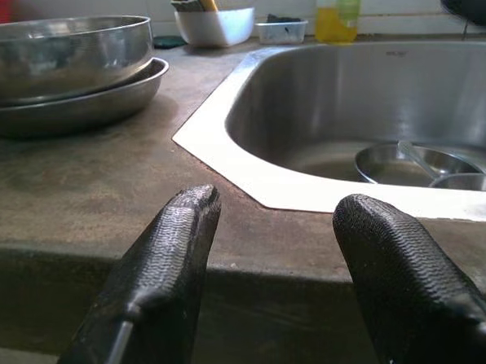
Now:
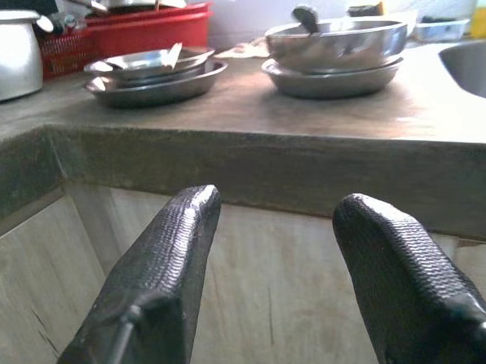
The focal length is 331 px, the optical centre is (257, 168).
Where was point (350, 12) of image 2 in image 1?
[174, 5]
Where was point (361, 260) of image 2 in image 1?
on the gripper
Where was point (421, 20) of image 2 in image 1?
[266, 19]
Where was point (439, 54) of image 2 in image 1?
[266, 59]
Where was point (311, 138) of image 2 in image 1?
out of view
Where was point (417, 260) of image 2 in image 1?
on the gripper
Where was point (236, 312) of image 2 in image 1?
out of view
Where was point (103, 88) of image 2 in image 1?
out of view
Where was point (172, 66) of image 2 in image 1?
out of view
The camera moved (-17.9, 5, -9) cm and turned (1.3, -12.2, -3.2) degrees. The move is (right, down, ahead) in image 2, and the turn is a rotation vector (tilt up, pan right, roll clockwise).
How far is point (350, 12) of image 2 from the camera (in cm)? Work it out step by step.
Same point in image 1: (174, 5)
Lens distortion: small
With the camera's turn undone = (174, 5) rotated by (-1.3, 12.2, 3.2) degrees = (255, 16)
Shift in x = 255 - 350 = -95 px
Pixels from centre = 255 - 257 = -2 px
Depth = (focal length * move right - pixels from centre * move ahead) / shift = (331 * (-17.9) - (-2) * (-9)) / (-95) = (-5924.9 - 18) / (-95) = -5942.9 / (-95) = 62.6 cm
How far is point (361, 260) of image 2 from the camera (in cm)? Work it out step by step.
Same point in image 1: it moves with the camera, so can't triangulate
Depth by eye ≈ 8.3 cm
